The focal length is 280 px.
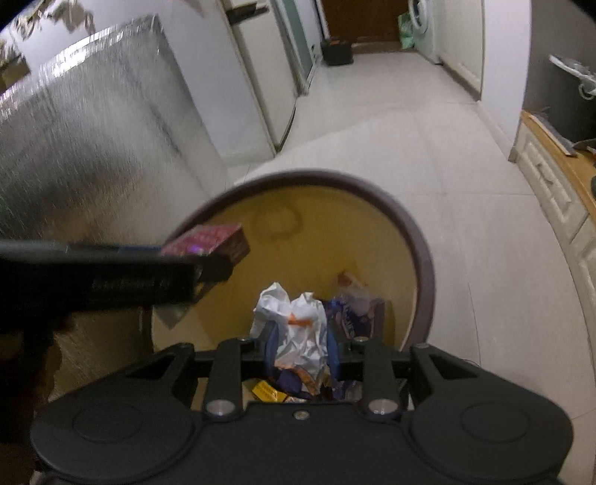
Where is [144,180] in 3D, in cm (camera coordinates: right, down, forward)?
(-22.4, -11.0, 33.2)

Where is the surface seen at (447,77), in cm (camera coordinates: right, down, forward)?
(102.6, -129.2, 147.1)

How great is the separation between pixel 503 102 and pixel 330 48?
1.552 meters

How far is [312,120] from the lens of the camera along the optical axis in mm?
1357

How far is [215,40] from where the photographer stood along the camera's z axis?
748 mm

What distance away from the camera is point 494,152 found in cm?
94.9

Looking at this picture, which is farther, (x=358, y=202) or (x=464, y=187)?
(x=464, y=187)

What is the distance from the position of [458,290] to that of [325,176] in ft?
1.982

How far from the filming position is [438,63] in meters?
1.616

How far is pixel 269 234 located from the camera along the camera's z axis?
0.324 m

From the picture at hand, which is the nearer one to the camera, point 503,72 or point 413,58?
point 503,72

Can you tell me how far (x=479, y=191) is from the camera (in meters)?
0.845

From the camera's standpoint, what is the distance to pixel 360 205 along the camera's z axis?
0.248 meters

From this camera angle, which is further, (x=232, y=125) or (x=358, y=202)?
(x=232, y=125)

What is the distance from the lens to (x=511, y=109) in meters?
0.781

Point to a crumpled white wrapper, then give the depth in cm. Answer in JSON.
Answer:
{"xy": [298, 328], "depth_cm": 12.8}

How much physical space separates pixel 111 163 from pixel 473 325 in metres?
0.815

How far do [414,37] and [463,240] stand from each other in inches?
93.20
